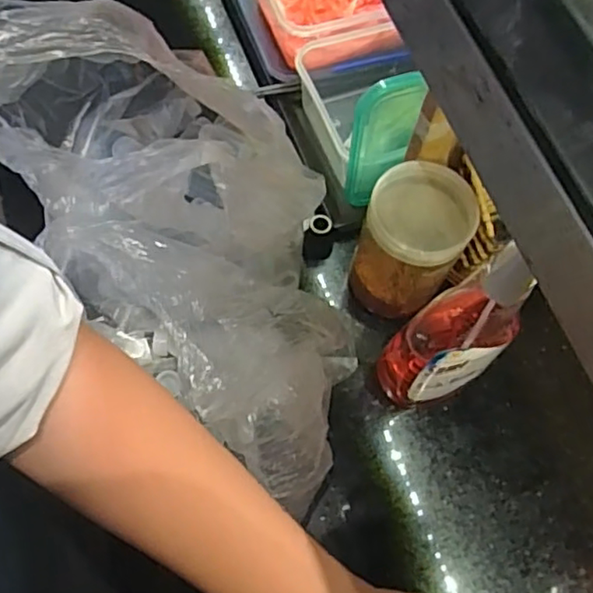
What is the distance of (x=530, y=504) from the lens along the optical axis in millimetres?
563

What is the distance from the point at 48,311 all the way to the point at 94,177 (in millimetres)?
235

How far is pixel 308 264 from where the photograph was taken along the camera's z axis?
65.5 centimetres

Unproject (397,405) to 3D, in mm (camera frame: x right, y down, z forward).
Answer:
(97, 104, 591)

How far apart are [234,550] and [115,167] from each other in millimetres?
289

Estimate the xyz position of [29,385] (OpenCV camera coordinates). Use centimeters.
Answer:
(-11.8, 3.9, 27.2)

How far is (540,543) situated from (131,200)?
0.46 metres

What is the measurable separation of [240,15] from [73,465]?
0.65 meters

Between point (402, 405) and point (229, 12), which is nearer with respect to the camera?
point (402, 405)

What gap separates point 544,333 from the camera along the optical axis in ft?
2.08

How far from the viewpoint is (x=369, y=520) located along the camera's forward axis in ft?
1.80

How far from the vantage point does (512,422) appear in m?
0.59

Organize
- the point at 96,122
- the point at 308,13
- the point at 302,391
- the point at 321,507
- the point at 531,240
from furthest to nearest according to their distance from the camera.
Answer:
the point at 308,13 → the point at 96,122 → the point at 321,507 → the point at 302,391 → the point at 531,240

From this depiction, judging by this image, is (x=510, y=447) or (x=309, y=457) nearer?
(x=309, y=457)

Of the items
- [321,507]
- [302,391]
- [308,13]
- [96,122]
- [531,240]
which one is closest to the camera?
[531,240]

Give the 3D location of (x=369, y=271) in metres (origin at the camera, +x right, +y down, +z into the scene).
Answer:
(0.070, -0.024, 0.596)

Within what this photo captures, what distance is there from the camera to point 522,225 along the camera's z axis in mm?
255

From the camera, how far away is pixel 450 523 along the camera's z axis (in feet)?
1.82

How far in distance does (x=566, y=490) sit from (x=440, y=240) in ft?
0.89

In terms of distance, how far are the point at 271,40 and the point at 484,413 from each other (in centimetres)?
50.7

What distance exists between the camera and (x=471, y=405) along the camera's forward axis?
1.953 feet

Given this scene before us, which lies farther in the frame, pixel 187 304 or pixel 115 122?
pixel 115 122

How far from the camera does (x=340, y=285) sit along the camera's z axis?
64.5cm
